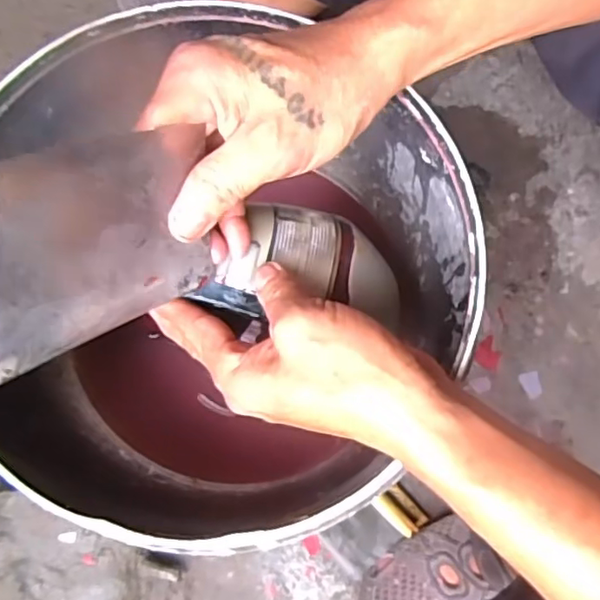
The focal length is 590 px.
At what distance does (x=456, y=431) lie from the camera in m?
0.251

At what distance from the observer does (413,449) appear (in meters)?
0.251

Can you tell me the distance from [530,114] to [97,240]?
64.0 centimetres

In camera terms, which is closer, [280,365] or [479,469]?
[479,469]

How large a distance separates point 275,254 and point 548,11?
179 mm

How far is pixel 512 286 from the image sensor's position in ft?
2.249

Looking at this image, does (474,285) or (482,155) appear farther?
(482,155)

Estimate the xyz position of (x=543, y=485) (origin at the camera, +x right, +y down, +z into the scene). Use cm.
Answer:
(10.0, 7.6, 24.0)

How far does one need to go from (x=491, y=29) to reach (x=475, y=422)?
0.182 meters

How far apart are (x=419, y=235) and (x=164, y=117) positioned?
222 mm

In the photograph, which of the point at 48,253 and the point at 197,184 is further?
the point at 197,184

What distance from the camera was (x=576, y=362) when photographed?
66.5 cm

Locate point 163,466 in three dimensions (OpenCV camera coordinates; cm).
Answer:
(-10.6, 13.0, 46.3)

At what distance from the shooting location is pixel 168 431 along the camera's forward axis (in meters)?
0.488

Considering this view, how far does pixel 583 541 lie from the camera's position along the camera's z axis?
0.745ft

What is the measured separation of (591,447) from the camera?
0.649m

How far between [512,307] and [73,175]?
0.563 meters

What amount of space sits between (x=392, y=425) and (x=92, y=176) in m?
0.159

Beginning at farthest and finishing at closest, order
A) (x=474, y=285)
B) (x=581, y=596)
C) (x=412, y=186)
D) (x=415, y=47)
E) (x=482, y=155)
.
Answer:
(x=482, y=155) > (x=412, y=186) > (x=474, y=285) > (x=415, y=47) > (x=581, y=596)

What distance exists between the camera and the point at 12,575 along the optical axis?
2.026ft

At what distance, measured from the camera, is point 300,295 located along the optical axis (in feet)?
0.931

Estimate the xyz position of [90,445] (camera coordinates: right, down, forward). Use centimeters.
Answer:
(-14.8, 10.3, 42.2)

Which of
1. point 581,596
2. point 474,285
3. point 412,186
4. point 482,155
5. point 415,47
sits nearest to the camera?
point 581,596
